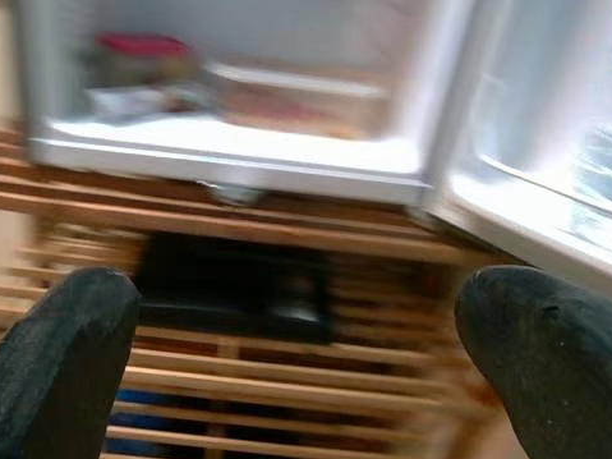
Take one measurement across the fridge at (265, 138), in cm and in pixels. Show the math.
Physical size ≈ 46.6 cm
Opposite edges: (30, 138), (587, 138)
Size in the image = 587 - 30 = 557 px
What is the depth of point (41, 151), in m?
0.494
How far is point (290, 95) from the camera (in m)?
0.546
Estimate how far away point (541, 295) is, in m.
0.080
